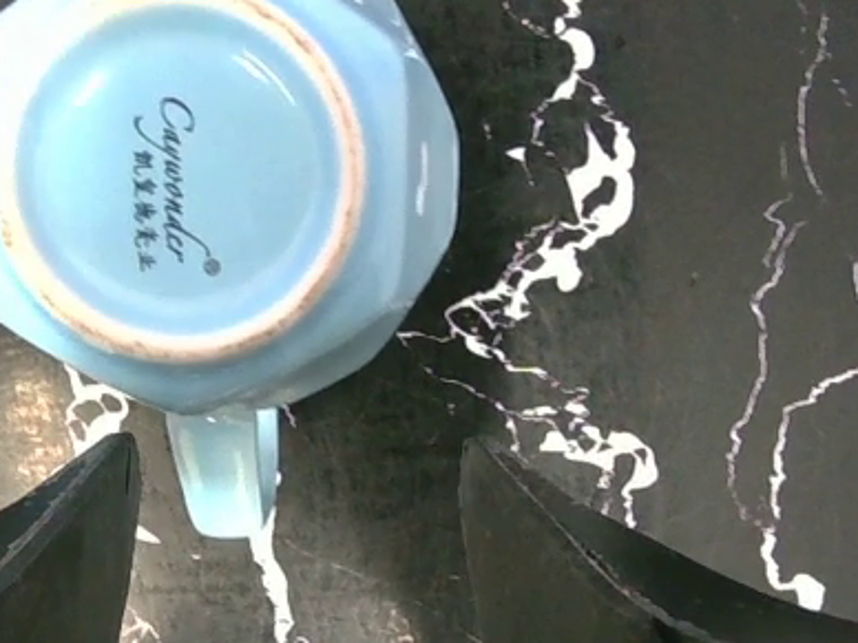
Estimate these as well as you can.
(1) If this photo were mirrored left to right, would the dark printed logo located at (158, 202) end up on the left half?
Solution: no
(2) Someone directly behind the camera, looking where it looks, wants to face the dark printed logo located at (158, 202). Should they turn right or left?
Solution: left
